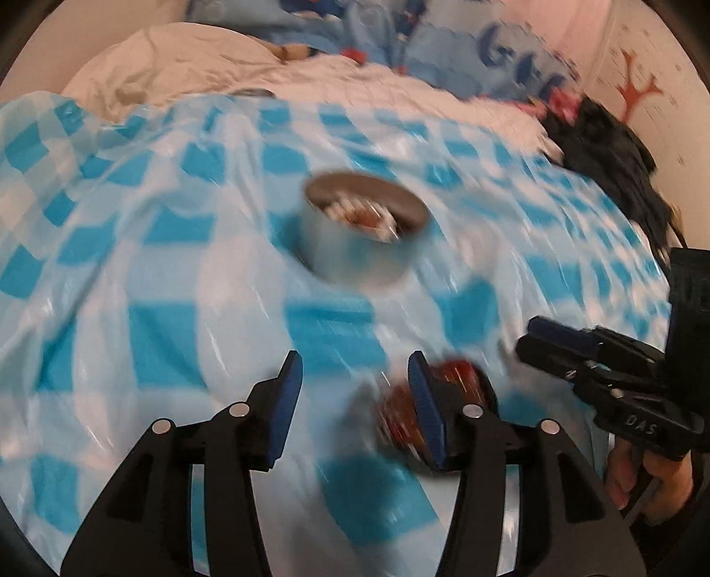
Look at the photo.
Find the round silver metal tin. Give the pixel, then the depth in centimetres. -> <362, 235>, 16.4 cm
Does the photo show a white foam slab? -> No
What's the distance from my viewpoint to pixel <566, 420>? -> About 14.2 cm
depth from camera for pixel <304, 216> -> About 17.9 cm
